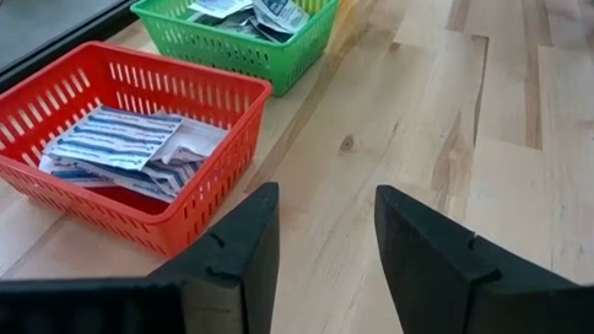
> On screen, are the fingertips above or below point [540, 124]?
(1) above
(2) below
(2)
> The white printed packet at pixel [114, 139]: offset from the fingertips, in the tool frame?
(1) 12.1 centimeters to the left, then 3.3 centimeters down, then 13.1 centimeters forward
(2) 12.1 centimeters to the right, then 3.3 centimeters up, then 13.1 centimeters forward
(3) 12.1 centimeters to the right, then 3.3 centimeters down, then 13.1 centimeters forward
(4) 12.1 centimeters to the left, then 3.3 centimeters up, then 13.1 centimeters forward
(1)
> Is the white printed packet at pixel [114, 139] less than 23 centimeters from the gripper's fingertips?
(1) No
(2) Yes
(2)
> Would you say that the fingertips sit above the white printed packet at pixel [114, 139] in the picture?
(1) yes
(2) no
(2)
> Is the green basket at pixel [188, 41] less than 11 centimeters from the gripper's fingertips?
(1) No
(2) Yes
(1)
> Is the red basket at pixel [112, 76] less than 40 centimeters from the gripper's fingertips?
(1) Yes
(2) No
(1)
